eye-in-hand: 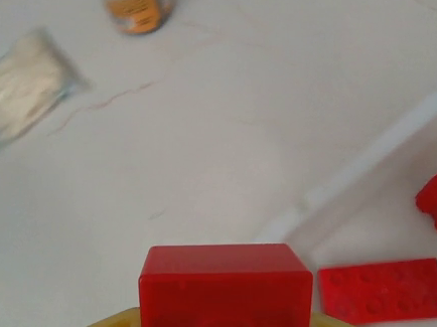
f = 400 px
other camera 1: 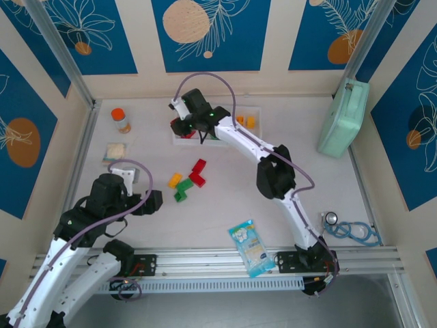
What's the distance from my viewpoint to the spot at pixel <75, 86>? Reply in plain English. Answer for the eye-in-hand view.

In camera coordinates, the spot at pixel <75, 86> has a depth of 0.330 m.

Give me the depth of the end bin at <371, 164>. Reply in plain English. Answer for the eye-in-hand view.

From the lens, the end bin at <371, 164> is about 0.184 m away.

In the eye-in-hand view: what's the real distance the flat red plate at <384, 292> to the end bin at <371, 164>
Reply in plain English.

As the crow flies, the flat red plate at <384, 292> to the end bin at <371, 164> is 0.075 m.

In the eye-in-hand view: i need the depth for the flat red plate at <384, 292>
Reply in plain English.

The flat red plate at <384, 292> has a depth from the camera of 0.207 m.

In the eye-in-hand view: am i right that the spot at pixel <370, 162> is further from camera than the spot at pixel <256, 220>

No

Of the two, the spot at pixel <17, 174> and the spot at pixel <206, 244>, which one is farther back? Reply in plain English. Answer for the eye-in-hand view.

Of the spot at pixel <17, 174> and the spot at pixel <206, 244>, the more distant from the viewpoint is the spot at pixel <17, 174>.

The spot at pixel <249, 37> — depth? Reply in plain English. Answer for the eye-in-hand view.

The image puts the spot at pixel <249, 37> at a depth of 0.323 m.

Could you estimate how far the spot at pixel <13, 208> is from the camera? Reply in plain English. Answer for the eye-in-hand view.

The estimated depth of the spot at pixel <13, 208> from the camera is 0.289 m.

